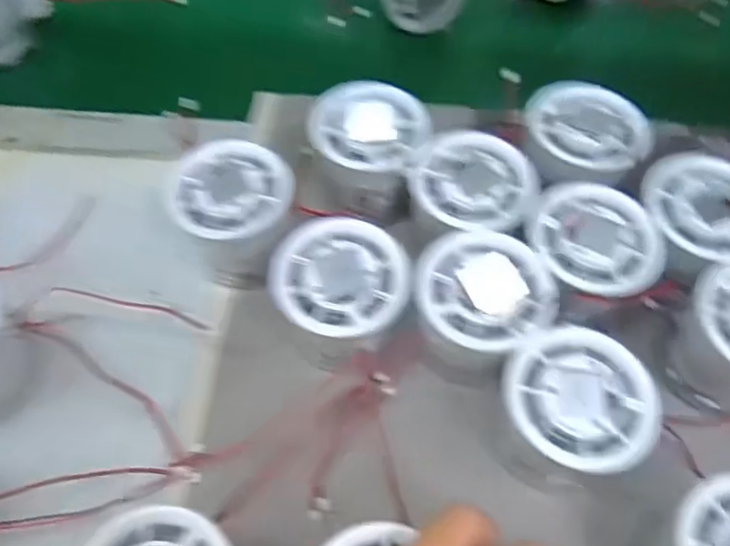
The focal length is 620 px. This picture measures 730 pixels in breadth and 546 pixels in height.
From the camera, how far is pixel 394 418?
0.286 m

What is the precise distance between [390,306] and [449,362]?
0.167 feet

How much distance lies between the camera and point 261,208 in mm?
290

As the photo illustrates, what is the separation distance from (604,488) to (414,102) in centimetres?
20.9

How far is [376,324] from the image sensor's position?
267mm

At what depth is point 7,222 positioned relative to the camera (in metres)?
0.355

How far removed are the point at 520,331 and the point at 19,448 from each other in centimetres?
24.7

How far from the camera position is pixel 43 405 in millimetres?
311

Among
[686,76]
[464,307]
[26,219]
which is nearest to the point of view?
[464,307]

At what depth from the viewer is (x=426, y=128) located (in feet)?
1.040

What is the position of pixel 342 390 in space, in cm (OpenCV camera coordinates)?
(-1.1, 5.7, 29.7)

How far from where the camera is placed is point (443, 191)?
0.295m

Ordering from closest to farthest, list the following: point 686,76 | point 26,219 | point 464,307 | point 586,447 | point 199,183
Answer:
point 586,447
point 464,307
point 199,183
point 26,219
point 686,76

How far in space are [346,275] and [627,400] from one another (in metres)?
0.126

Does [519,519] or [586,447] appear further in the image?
[519,519]

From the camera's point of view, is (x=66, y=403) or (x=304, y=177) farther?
(x=304, y=177)

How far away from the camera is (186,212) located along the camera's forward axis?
29.0 cm

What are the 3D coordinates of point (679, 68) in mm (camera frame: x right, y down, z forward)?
(238, -155, 467)

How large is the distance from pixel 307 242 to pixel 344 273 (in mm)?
23

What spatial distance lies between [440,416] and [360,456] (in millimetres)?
42

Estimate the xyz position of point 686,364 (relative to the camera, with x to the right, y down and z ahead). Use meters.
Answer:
(0.159, 0.046, 0.305)

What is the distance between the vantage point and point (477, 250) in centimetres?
28.1

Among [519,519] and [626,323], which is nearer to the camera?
[519,519]
